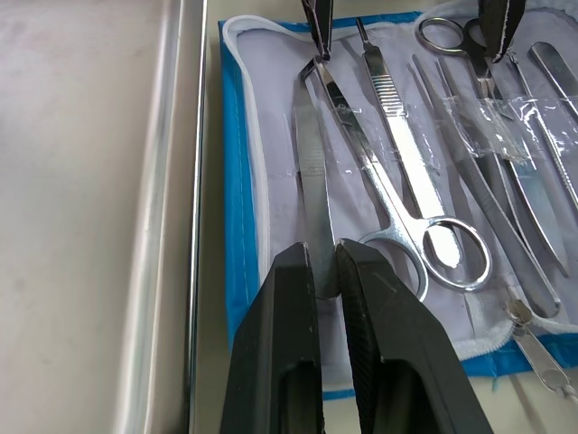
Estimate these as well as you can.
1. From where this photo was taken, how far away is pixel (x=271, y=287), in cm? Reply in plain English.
That's 7.4 centimeters.
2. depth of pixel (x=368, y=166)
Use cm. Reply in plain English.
I'd estimate 12.6 centimeters.
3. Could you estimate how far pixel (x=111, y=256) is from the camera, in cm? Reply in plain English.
Close to 13.5 centimeters.
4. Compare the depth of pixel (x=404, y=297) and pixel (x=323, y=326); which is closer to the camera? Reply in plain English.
Pixel (x=404, y=297), I think.
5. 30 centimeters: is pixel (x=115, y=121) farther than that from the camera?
Nope
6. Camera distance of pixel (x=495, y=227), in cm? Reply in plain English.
Its depth is about 12.0 centimeters.
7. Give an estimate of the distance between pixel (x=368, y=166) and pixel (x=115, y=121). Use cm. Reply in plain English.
Close to 12.2 centimeters.
